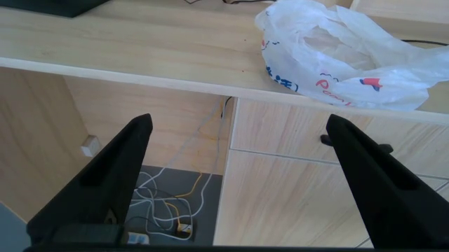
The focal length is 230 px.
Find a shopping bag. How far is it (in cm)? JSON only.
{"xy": [344, 49], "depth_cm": 48.8}
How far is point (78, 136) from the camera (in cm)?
114.4
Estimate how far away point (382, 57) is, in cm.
43.5
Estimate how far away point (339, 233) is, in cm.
69.3
